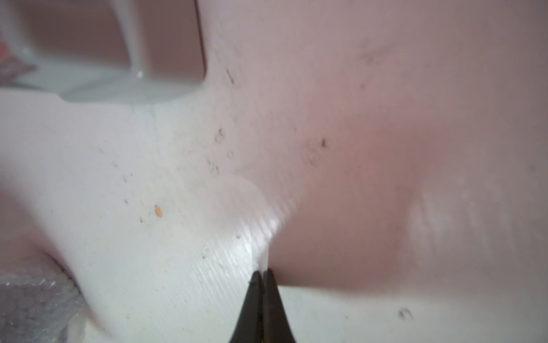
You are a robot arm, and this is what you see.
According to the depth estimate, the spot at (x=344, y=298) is 9 centimeters from the camera.
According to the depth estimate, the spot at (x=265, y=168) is 8 centimeters from the camera.
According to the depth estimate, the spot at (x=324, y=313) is 10 centimeters from the camera.
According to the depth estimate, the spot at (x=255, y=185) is 9 centimeters from the camera.
